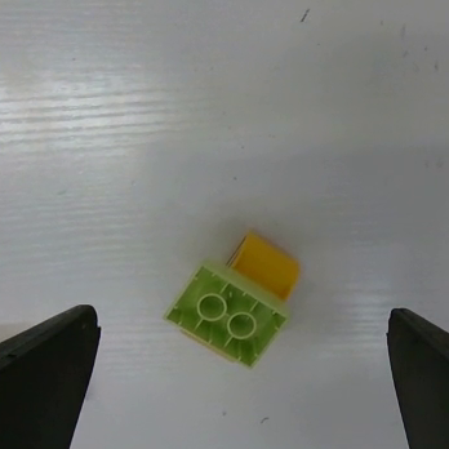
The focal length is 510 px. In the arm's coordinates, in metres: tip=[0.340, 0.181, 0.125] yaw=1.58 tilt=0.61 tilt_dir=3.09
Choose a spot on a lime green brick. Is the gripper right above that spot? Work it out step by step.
Lime green brick: pixel (225, 310)
Going straight down, the gripper lands at: (240, 240)
Gap right in the picture: about -0.007 m
Gap up in the picture: about -0.025 m
Picture right, in the arm's axes = (cos(yaw), sin(yaw)) = (cos(1.58), sin(1.58)) = (-0.009, 1.000)
Picture up, in the arm's axes = (-sin(yaw), cos(yaw)) = (-1.000, -0.009)
Move = gap right * picture right + gap up * picture up = -0.007 * (-0.009, 1.000) + (-0.025) * (-1.000, -0.009) = (0.025, -0.007) m
Target = tip + move = (0.340, 0.181) + (0.025, -0.007) = (0.365, 0.174) m
Distance to move = sqrt(0.025^2 + (-0.007)^2) = 0.026 m
Lined up (within 0.02 m)? 0.026 >= 0.02, so no
